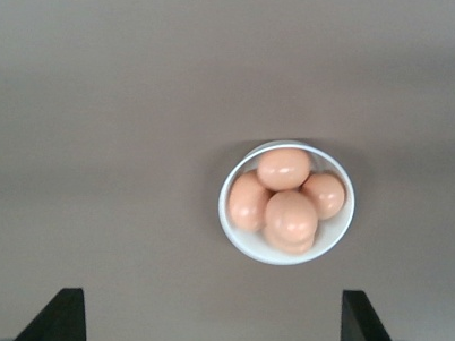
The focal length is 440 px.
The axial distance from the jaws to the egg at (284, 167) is 22 cm.
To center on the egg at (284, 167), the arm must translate right.
